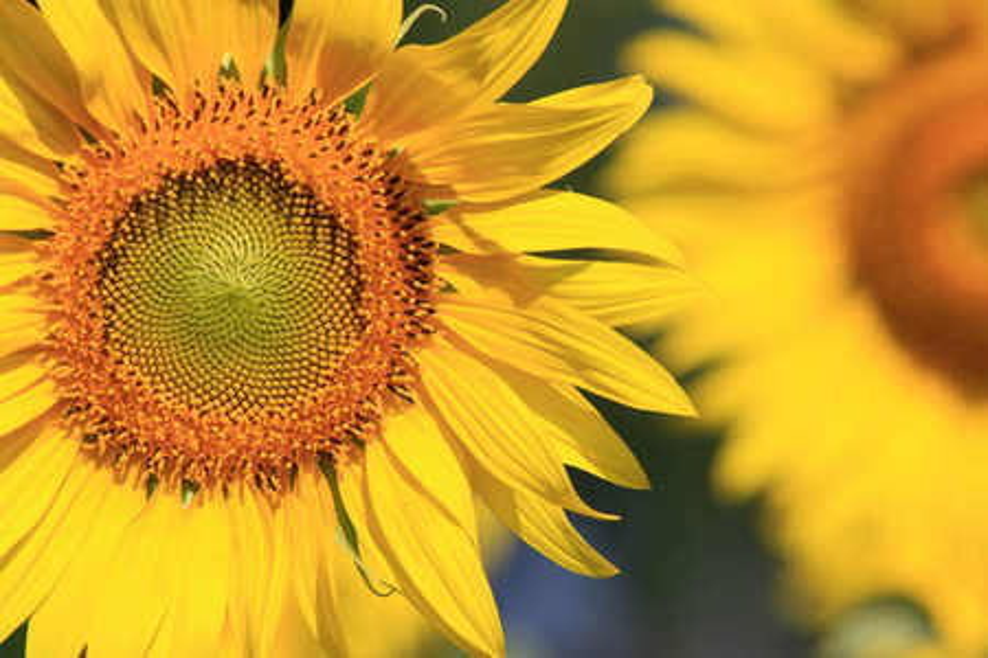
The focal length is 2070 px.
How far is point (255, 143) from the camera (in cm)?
50.6
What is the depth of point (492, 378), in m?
0.526
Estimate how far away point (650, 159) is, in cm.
60.0
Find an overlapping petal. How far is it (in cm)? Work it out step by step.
Position in the image: (521, 141)
Opposite edges: (409, 178), (650, 99)
Size in pixels = sqrt((650 - 409)**2 + (178 - 99)**2) = 254 px
Actual size ~ 6.1 cm
Depth = focal length * actual size / size in pixels = 2070 * 6.1 / 254 = 49.7 cm
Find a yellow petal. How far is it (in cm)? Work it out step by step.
Position in the image: (582, 284)
Opposite edges: (440, 266), (703, 290)
Size in pixels = sqrt((703 - 440)**2 + (290 - 266)**2) = 264 px
Actual size ~ 6.6 cm
Depth = focal length * actual size / size in pixels = 2070 * 6.6 / 264 = 51.8 cm
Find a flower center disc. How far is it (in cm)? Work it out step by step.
Position in the image: (238, 286)
Opposite edges: (106, 448), (361, 137)
Size in pixels = sqrt((361 - 106)**2 + (448 - 137)**2) = 402 px
Actual size ~ 10.1 cm
Depth = focal length * actual size / size in pixels = 2070 * 10.1 / 402 = 52.0 cm
